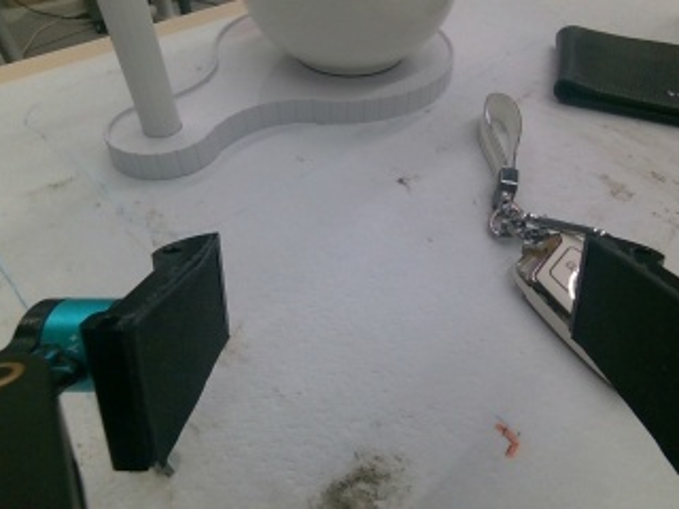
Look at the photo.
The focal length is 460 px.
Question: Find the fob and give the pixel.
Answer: x=550, y=278

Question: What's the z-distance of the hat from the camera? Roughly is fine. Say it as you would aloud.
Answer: not in frame

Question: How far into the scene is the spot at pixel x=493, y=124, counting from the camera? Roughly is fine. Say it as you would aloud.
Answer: twenty-seven centimetres

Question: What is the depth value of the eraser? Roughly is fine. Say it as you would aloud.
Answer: eraser not visible

